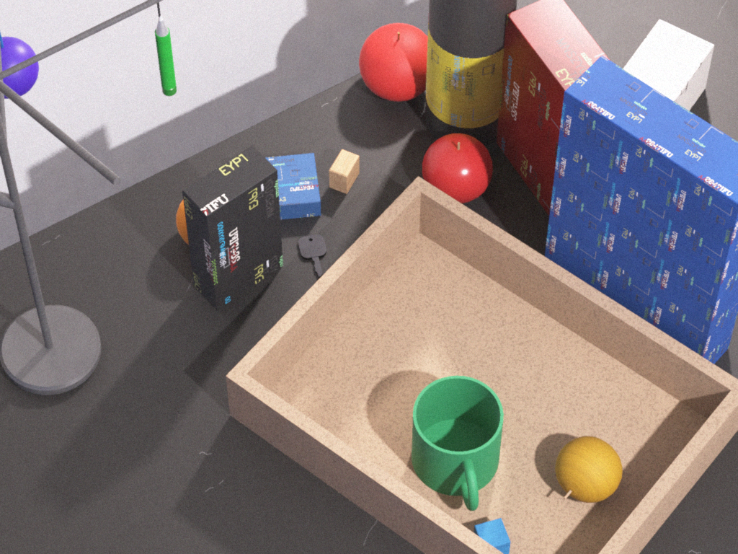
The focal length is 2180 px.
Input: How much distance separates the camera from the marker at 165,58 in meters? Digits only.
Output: 1.88
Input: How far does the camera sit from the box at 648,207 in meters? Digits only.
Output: 2.00
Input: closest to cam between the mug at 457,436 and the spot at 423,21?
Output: mug at 457,436
